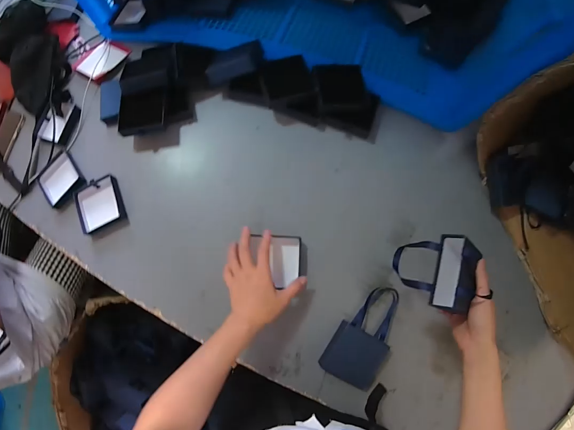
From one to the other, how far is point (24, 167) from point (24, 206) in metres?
0.086

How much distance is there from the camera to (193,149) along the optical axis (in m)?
0.585

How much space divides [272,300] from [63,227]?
1.431 feet

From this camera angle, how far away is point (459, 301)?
0.351 metres

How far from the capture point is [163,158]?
579 millimetres

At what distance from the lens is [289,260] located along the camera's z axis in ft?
1.828

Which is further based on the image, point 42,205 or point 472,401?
point 42,205

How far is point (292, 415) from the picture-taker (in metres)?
0.419

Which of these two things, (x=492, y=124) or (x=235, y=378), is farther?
(x=235, y=378)

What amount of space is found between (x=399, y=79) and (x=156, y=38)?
20.36 inches

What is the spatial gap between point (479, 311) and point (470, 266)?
0.208 feet

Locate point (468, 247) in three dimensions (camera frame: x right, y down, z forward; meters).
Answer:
(0.225, 0.035, 0.365)

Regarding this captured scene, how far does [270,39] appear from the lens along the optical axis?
0.600 meters

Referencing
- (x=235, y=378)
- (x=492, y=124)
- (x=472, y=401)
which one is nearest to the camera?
(x=472, y=401)

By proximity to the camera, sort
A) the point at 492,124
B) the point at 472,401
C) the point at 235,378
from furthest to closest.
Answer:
1. the point at 235,378
2. the point at 492,124
3. the point at 472,401

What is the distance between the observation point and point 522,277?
59.2cm

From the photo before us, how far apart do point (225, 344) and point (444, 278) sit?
304mm

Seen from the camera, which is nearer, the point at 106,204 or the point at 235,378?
the point at 106,204

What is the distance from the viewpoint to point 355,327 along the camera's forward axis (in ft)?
1.788

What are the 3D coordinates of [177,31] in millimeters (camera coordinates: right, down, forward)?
(-227, -396, 597)

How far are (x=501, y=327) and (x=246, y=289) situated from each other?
1.862ft

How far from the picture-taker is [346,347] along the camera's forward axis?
540mm

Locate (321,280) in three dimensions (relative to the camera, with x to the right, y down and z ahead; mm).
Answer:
(61, 113, 565)
